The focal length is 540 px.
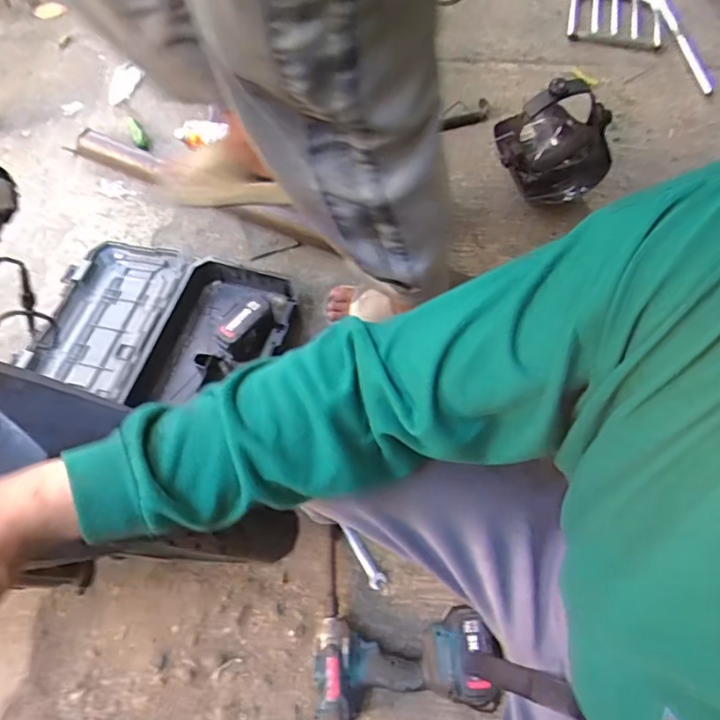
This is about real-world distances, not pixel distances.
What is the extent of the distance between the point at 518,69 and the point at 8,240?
4.213 ft

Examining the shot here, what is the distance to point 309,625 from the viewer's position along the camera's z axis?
0.828 m

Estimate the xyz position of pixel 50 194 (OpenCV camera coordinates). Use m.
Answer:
(-0.703, -0.377, 1.229)

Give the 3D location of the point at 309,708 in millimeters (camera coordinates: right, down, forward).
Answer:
(-73, 503, 779)

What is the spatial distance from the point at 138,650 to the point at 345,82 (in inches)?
31.90

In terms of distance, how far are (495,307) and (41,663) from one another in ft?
2.807

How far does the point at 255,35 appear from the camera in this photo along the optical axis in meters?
0.431

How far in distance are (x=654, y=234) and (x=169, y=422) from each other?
308 millimetres

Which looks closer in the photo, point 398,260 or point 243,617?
point 398,260

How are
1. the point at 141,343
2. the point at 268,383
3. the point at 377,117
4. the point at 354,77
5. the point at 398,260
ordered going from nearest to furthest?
the point at 268,383, the point at 354,77, the point at 377,117, the point at 398,260, the point at 141,343

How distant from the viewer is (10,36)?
5.153 feet

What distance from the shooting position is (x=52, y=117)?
1324 millimetres

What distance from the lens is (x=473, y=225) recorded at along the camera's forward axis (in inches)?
45.87

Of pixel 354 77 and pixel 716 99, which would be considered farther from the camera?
pixel 716 99

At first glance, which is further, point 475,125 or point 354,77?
point 475,125

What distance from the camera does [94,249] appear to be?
1126 millimetres

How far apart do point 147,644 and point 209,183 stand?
70.4 centimetres

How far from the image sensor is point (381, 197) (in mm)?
592

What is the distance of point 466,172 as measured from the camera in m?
1.230

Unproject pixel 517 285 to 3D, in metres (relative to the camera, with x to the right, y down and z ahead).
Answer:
(0.090, -0.043, 0.309)

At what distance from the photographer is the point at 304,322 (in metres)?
1.024

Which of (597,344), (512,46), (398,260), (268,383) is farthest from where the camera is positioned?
(512,46)

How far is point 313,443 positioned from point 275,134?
36.3cm
